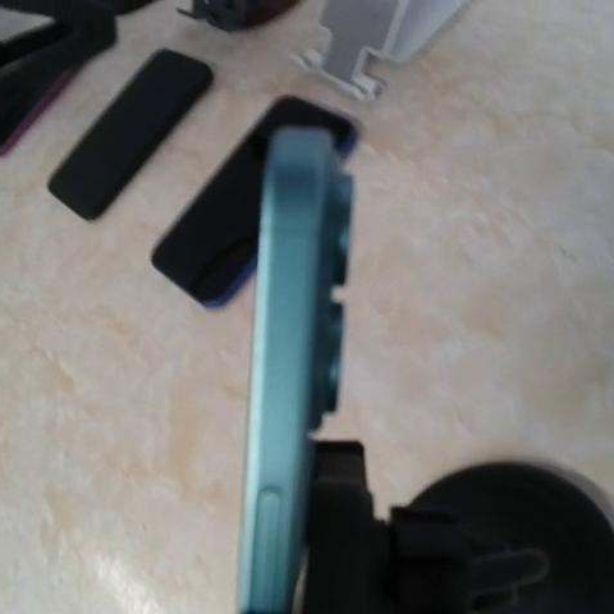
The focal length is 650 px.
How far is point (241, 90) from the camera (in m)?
0.46
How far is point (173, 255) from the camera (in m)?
0.41
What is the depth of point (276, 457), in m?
0.09
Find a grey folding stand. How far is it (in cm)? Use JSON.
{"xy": [388, 31], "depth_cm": 38.5}
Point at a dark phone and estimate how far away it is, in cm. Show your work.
Position in the image: (115, 147)
Edges: (68, 205), (191, 58)
Apparent size = √((191 − 68)² + (205 − 58)²) = 192 px
Real size ≈ 14.6 cm
Depth = focal length × real size / apparent size = 650 × 14.6 / 192 = 49.4 cm
